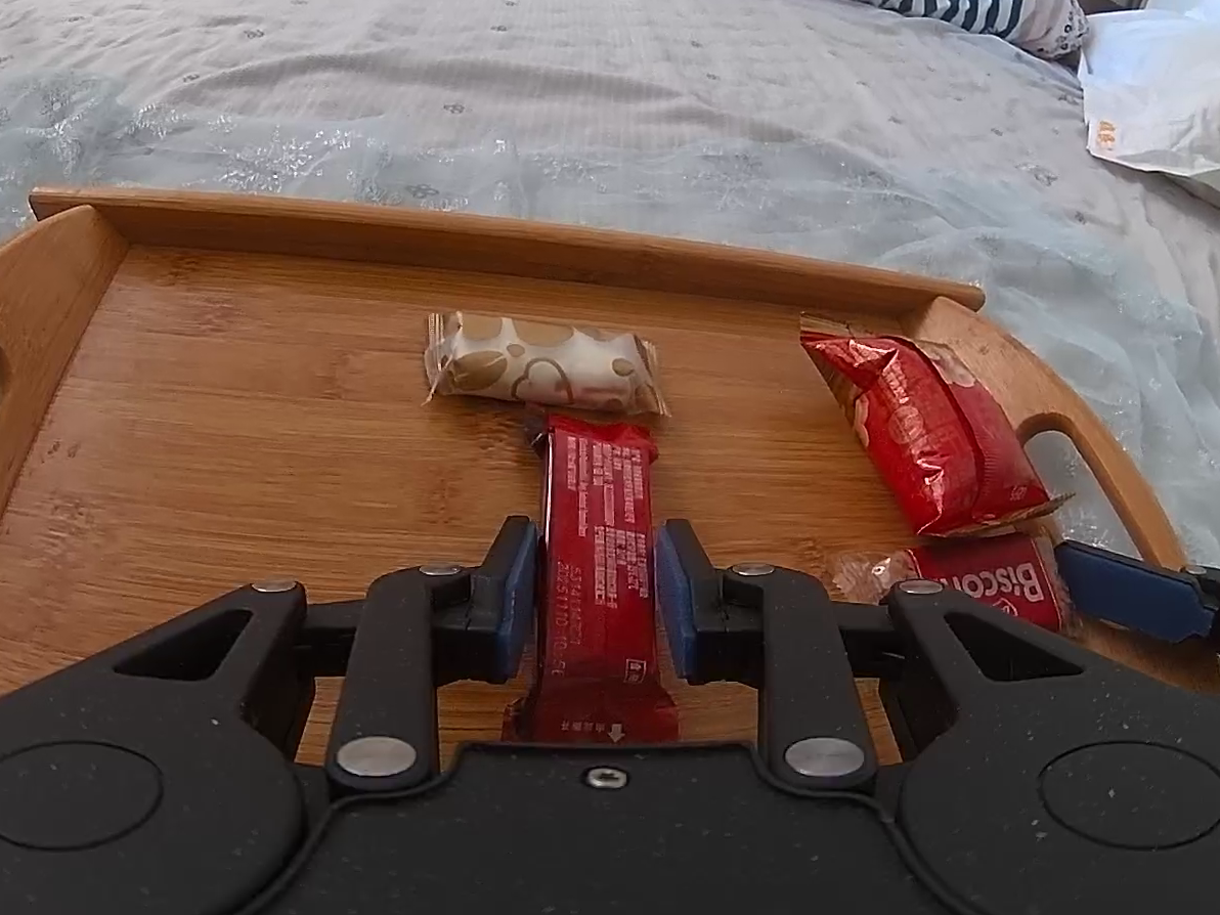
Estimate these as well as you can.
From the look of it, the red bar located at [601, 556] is 6 inches from the camera.
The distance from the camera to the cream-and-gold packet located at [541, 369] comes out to 8 inches.
